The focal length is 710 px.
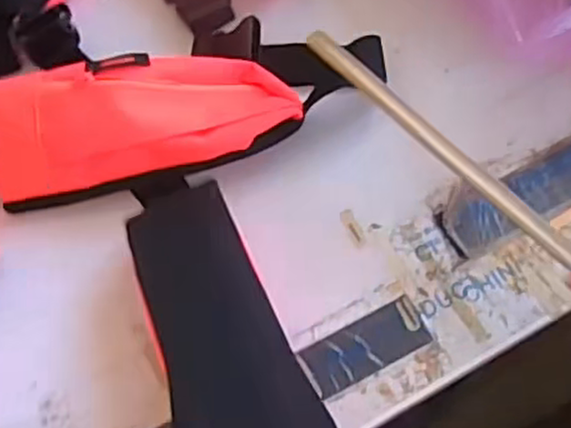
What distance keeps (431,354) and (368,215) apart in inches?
4.48

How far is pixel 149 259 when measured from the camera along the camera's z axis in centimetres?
48.8

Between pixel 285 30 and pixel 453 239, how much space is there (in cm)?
23.8

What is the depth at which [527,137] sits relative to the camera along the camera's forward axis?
54.6 cm

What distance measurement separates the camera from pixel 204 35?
0.60 metres

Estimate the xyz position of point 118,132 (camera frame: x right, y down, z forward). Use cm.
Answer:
(-11.9, -5.8, 52.2)

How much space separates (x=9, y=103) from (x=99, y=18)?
0.14 m

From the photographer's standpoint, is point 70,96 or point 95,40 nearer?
point 70,96

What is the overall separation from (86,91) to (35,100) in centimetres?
3.7

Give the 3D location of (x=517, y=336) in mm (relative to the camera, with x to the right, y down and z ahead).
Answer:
(161, 85, 485)

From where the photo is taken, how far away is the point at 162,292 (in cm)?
47.8

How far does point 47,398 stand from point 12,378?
0.03 metres

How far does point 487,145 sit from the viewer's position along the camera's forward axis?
55.2 cm

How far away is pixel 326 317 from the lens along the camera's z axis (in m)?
0.50

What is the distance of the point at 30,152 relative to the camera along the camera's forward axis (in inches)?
20.73

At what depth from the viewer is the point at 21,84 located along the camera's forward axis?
0.53 metres

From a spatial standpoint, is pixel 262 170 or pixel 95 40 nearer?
pixel 262 170

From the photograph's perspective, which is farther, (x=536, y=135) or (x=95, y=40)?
(x=95, y=40)

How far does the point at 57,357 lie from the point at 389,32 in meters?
0.37

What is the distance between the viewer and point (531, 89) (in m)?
0.56

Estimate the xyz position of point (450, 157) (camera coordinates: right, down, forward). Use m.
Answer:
(0.113, -0.038, 0.482)
